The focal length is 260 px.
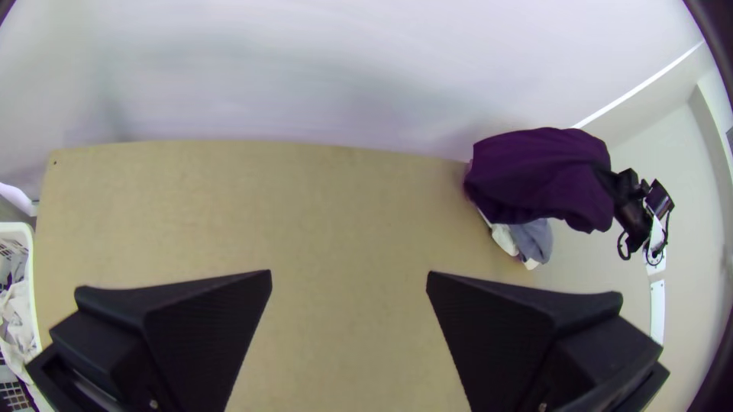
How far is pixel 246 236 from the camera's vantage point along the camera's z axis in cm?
36.7

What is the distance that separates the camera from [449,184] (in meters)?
0.607

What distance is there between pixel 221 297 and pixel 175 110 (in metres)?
0.471

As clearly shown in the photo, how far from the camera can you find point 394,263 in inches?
18.22

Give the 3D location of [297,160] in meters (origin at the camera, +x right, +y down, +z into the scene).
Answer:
(-0.088, -0.088, 0.446)

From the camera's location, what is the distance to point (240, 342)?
78mm

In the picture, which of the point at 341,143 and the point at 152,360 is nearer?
the point at 152,360

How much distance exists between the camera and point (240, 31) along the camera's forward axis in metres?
0.286

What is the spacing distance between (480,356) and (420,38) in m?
0.448

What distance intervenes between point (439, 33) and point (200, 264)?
0.516 metres

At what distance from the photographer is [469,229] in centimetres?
58.7

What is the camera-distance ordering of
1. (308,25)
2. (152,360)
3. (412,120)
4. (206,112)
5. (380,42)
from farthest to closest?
(412,120), (206,112), (380,42), (308,25), (152,360)

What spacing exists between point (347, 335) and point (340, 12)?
483 mm

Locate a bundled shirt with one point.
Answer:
(539, 175)

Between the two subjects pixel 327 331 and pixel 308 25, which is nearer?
pixel 308 25

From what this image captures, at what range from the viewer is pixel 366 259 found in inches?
17.38

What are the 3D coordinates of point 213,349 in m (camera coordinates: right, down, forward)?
(-0.039, 0.040, 0.062)

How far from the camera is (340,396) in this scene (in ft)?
1.110
